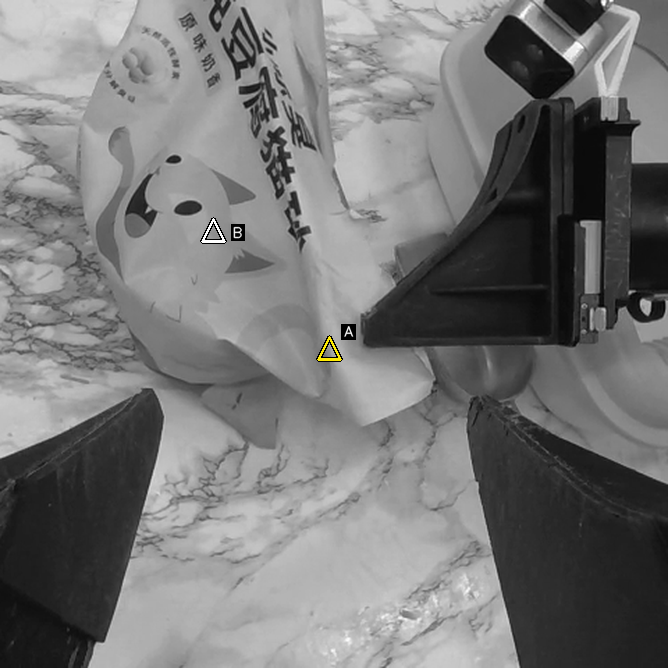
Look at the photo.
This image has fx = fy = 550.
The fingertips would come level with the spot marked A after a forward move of 8cm.
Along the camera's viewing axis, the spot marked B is 28cm out.
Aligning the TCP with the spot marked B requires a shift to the left.
